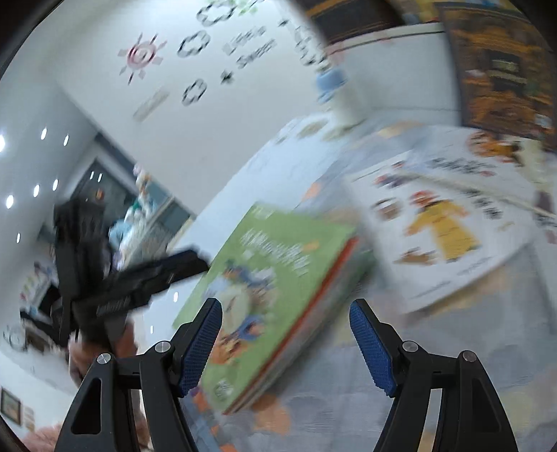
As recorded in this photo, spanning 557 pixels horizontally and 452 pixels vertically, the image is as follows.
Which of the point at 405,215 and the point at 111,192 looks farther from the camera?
the point at 111,192

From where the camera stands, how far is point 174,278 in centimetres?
16.7

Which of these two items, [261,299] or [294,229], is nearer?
[261,299]

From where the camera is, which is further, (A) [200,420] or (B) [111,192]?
(B) [111,192]

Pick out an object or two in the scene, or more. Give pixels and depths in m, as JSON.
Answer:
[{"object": "patterned mat", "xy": [353, 402], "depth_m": 0.138}]

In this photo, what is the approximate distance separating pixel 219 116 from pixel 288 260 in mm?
1443

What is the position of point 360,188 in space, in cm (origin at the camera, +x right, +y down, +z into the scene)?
(11.4, -5.4, 29.1)

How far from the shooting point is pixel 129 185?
3.862m

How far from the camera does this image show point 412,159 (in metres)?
0.270

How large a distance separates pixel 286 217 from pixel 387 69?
394 mm

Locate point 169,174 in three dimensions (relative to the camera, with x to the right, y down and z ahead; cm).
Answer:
(-72.4, -35.7, 132.1)

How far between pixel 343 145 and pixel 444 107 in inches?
9.77

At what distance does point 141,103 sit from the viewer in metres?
1.053

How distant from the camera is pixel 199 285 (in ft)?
0.962

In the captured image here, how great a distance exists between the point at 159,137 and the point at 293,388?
1.493 metres

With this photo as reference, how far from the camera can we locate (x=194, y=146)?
134.2cm

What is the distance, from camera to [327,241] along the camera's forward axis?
0.219 m

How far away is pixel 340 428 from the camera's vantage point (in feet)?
0.409
